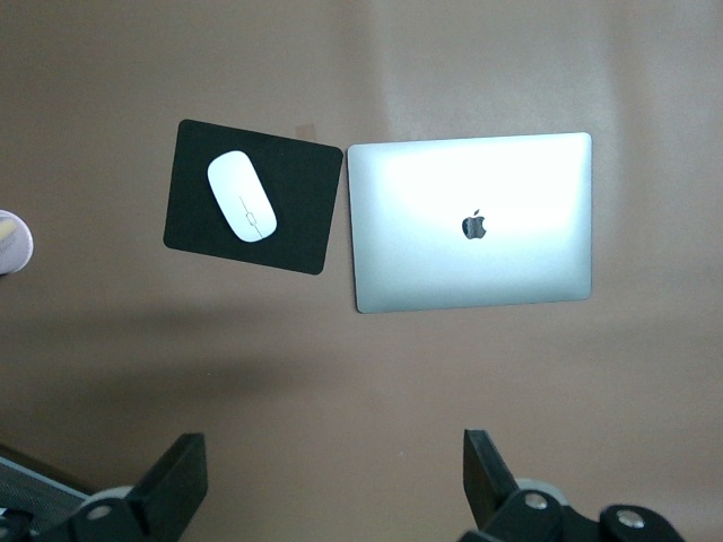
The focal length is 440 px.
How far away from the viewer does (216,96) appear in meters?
0.527

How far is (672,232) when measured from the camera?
557 millimetres

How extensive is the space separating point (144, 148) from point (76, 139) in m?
0.083

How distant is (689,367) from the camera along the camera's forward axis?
58.0 centimetres

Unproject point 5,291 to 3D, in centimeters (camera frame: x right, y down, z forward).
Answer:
(-45.8, 2.0, 55.2)

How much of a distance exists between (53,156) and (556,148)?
0.619m

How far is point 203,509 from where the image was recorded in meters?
0.592

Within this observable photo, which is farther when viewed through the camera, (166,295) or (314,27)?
(166,295)

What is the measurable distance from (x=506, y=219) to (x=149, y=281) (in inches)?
18.01

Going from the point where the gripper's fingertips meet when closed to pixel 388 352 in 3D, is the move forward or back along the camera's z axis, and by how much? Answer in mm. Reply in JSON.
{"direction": "forward", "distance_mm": 406}

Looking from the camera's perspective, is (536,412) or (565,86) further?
(536,412)

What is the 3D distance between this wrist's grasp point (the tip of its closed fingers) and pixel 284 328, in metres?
0.410

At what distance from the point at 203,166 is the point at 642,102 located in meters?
0.547

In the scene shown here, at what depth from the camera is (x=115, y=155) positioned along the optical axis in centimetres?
53.4

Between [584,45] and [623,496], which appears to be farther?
[623,496]

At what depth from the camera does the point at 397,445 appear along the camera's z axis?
23.08 inches

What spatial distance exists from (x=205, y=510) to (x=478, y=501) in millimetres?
584

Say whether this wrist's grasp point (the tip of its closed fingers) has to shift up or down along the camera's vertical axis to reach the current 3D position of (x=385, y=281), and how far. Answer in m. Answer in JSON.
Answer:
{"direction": "up", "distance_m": 0.055}

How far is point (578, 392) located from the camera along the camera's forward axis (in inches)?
22.91

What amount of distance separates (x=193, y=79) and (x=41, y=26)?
0.185m

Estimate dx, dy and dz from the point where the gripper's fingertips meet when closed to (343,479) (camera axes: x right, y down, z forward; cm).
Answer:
(-1.8, 21.3, 42.6)

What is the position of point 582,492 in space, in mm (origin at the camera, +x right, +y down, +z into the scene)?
(300, 300, 599)

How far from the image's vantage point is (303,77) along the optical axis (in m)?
0.526

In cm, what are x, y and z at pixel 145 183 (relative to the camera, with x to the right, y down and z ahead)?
(-27.2, -11.5, 53.8)

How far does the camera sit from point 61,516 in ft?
1.821
